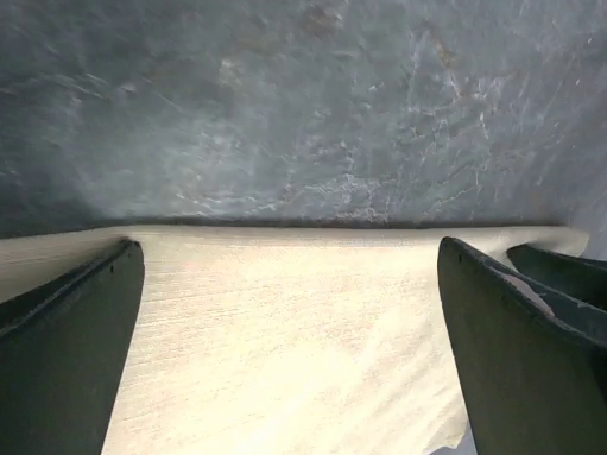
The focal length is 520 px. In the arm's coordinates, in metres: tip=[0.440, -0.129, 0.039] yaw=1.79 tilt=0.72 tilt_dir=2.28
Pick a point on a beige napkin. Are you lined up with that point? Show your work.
Beige napkin: at (290, 370)
Where the gripper would land if it went straight down: (231, 203)
Error right in the picture ≈ 0.026 m
Error up in the picture ≈ -0.107 m
Picture right, in the arm's axes = (cos(yaw), sin(yaw)) = (cos(1.79), sin(1.79)) = (-0.217, 0.976)
Picture up, in the arm's axes = (-sin(yaw), cos(yaw)) = (-0.976, -0.217)
Move = error right · picture right + error up · picture up = 0.026 · (-0.217, 0.976) + (-0.107) · (-0.976, -0.217) = (0.099, 0.049) m
Target = tip + move = (0.440, -0.129) + (0.099, 0.049) = (0.539, -0.080) m
Length of the move = √(0.099² + 0.049²) = 0.110 m
Lined up (within 0.02 m)? 0.110 ≥ 0.02, so no
